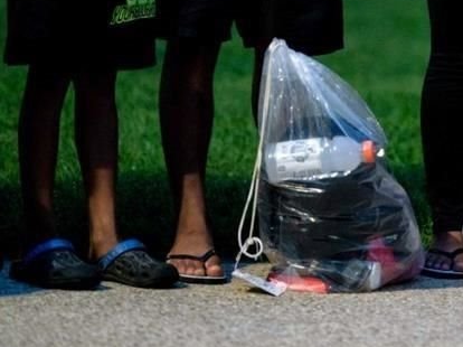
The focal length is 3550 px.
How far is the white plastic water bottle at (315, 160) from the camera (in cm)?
955.5
